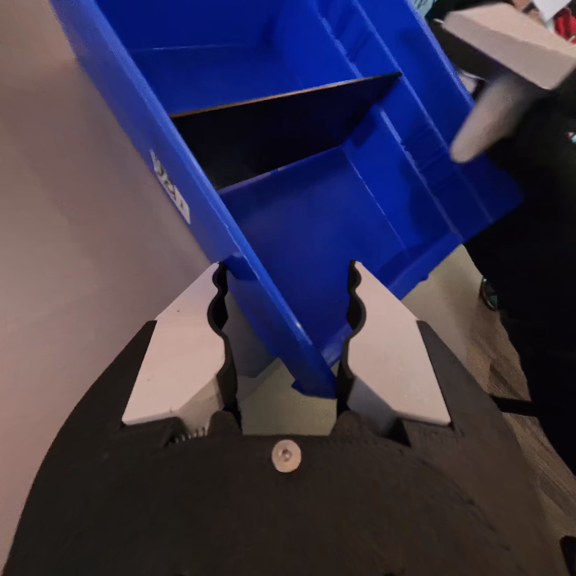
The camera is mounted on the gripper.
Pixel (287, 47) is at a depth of 0.252 m.
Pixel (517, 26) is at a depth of 0.110 m.
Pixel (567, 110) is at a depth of 0.135 m.
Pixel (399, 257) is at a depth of 0.251 m.
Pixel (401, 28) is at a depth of 0.183 m.
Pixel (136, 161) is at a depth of 0.177 m.
